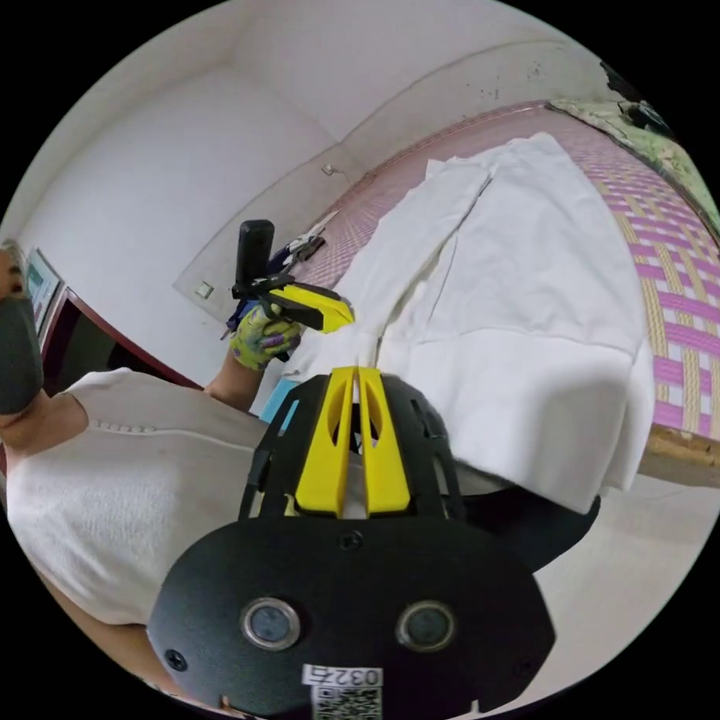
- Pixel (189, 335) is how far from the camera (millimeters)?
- 1302 mm
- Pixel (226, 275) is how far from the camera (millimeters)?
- 1380 mm
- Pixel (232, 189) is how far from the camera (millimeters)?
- 1243 mm
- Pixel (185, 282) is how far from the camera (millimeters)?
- 1219 mm
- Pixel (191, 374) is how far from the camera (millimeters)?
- 1347 mm
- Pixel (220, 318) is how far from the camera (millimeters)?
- 1413 mm
